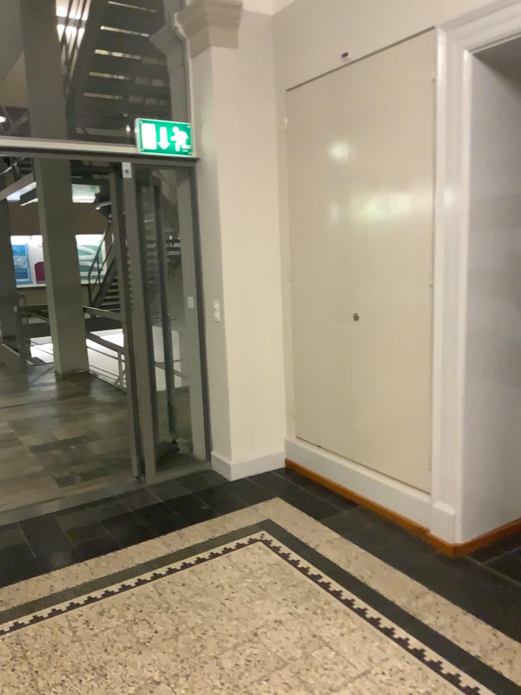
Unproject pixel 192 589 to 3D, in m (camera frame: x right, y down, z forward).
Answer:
(-0.31, 1.14, 2.64)

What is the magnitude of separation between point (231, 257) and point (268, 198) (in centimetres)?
50

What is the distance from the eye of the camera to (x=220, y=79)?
11.7 ft

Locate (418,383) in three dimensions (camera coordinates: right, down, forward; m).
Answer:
(0.83, 0.22, 3.01)

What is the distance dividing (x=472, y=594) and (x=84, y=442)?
327 cm

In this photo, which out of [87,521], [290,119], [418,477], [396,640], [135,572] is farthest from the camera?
[290,119]

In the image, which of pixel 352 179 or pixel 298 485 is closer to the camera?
pixel 352 179

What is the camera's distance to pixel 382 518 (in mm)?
3217

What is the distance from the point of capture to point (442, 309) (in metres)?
2.75

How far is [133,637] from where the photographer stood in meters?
2.32

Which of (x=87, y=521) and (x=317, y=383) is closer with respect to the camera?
(x=87, y=521)

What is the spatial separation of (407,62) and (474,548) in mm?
2438

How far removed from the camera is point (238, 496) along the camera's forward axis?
3602mm

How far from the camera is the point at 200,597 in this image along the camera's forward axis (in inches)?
101

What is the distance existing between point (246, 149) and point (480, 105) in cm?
148

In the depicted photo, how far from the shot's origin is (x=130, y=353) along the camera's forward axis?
13.4ft

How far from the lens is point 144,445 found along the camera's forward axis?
390cm

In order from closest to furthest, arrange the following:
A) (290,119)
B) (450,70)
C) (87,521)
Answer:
(450,70) < (87,521) < (290,119)

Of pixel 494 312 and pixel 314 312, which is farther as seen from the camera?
pixel 314 312

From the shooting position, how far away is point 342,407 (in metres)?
3.54

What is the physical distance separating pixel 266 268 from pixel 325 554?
6.10ft

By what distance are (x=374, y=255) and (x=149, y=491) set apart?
80.9 inches

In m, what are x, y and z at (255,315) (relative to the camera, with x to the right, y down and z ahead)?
(-0.03, -0.17, 3.85)
